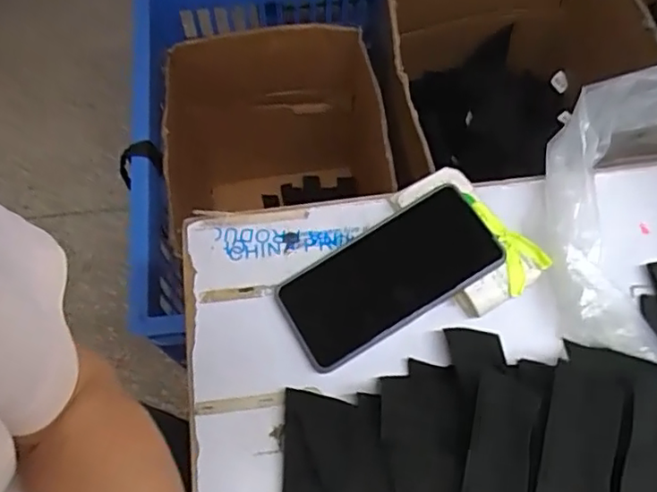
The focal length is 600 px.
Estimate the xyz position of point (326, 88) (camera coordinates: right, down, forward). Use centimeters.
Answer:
(-0.4, -28.5, 108.1)

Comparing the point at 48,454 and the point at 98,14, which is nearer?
the point at 48,454

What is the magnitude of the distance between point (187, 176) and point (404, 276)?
88.6 centimetres

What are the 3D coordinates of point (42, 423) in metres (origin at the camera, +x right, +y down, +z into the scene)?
(-0.146, 0.091, 0.305)

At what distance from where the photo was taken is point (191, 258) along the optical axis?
1.576 ft

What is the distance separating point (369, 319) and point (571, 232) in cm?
16.9

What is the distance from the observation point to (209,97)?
3.693 ft

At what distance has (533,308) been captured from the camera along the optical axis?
1.468 feet

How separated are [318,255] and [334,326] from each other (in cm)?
6.4

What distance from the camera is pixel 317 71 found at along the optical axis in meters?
1.041

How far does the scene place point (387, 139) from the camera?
2.840ft

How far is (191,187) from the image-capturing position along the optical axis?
1.265 metres

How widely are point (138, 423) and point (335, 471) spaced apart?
0.134 metres

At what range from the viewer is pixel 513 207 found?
1.712 ft

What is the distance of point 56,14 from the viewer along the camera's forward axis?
5.630 feet

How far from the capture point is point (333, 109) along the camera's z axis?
112.4cm

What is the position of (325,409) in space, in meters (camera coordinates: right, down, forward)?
(-0.002, 0.115, 0.420)

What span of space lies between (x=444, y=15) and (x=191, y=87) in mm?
482

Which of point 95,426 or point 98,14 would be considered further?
point 98,14

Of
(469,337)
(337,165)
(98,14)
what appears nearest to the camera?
(469,337)

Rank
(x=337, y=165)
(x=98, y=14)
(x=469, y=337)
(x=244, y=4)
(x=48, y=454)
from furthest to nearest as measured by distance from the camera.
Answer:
(x=98, y=14) > (x=337, y=165) > (x=244, y=4) > (x=469, y=337) > (x=48, y=454)

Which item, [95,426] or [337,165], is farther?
[337,165]

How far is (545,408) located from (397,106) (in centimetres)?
55.2
